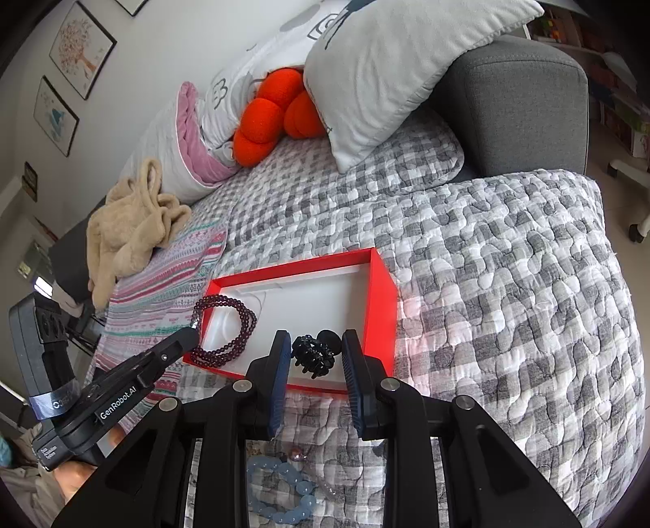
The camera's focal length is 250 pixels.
How far back from point (464, 108) is point (432, 136) along the optical axis? Report lengths in mm.
approximately 110 mm
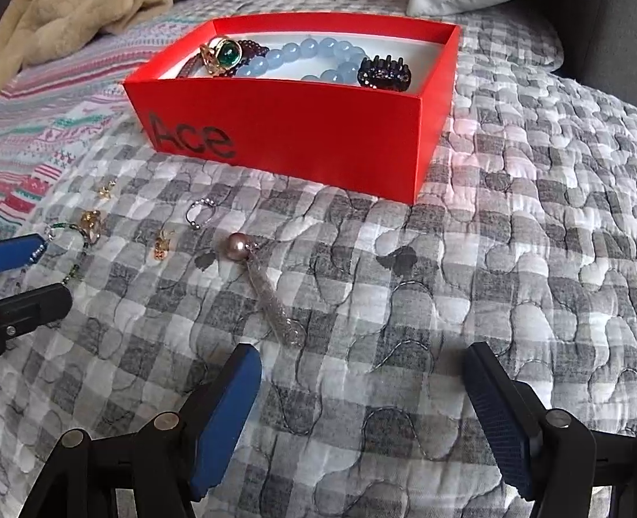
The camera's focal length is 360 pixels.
How far back from point (185, 344) is point (258, 149) along the optical axis? Report lengths in mm.
approximately 42 mm
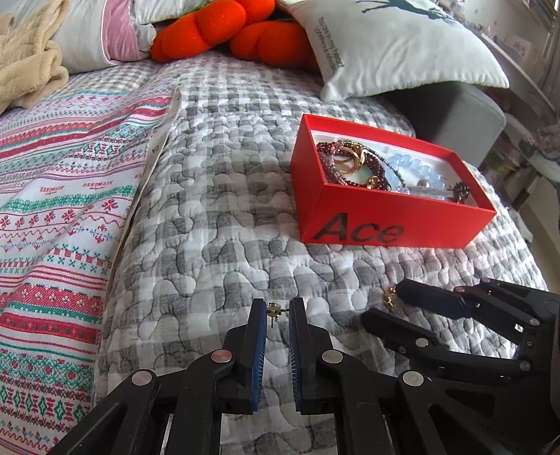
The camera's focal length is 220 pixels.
How far back from point (290, 310) is point (341, 51) along the optical axis? Report lengths in mm.
approximately 248 mm
